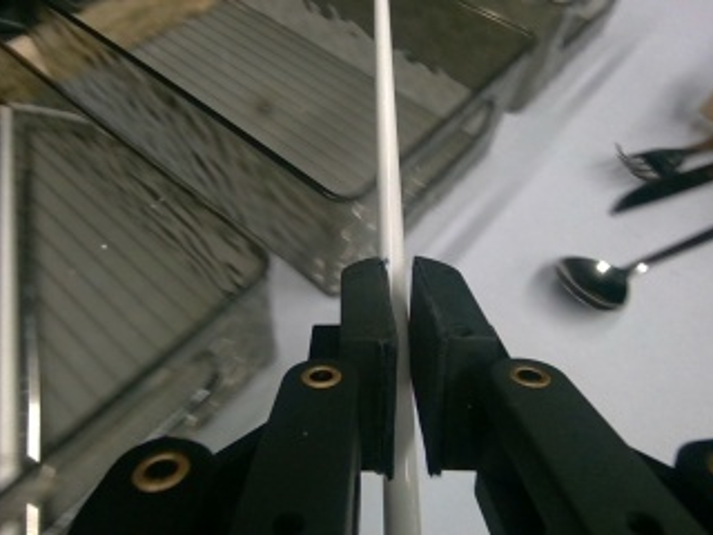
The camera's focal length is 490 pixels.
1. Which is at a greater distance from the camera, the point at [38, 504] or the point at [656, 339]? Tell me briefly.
I think the point at [656, 339].
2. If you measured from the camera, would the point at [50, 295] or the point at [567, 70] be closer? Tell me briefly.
It's the point at [50, 295].
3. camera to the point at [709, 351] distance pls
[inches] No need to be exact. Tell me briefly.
10 in or so.
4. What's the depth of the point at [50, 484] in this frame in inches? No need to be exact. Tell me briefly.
It's about 5 in away.
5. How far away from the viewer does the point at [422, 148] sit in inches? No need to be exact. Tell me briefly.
Somewhere near 8 in.
